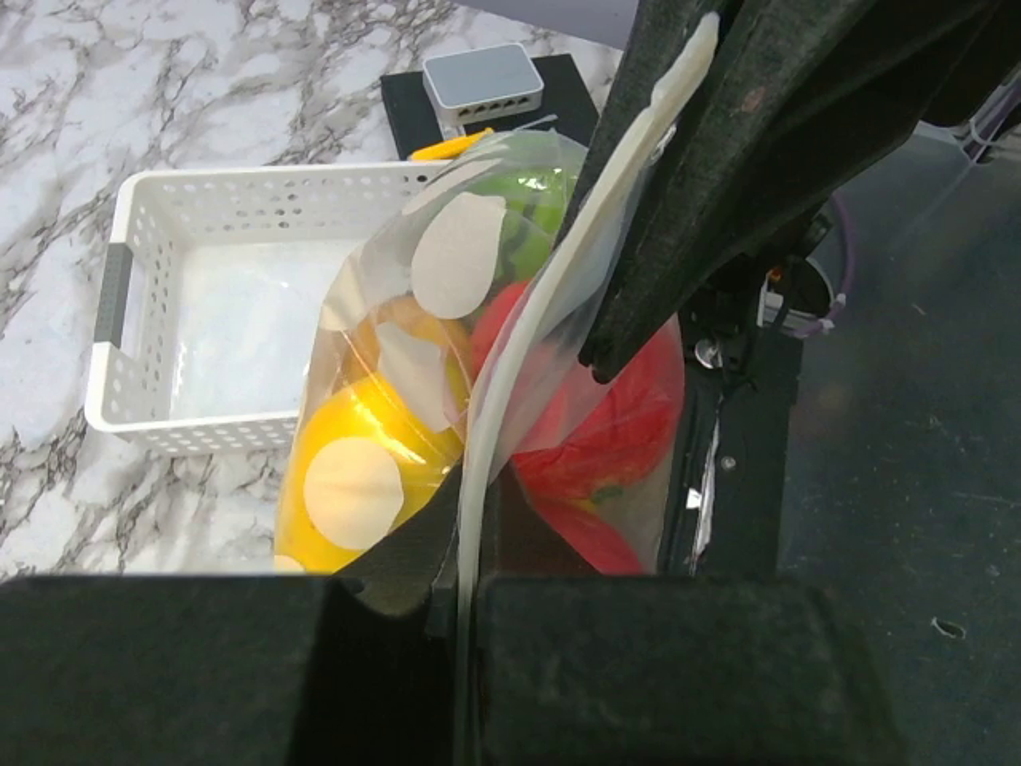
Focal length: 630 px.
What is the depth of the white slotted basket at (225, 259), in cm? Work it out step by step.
Real span ≈ 21.4 cm
Opposite edges: (261, 167), (271, 446)
Span in pixels = √((271 − 261)² + (446 − 167)²) = 279 px
Depth = focal length × real span ÷ span in pixels = 630 × 21.4 ÷ 279 = 48.3 cm
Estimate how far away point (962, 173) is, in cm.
66.5
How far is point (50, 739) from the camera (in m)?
0.028
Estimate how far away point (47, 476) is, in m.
0.449
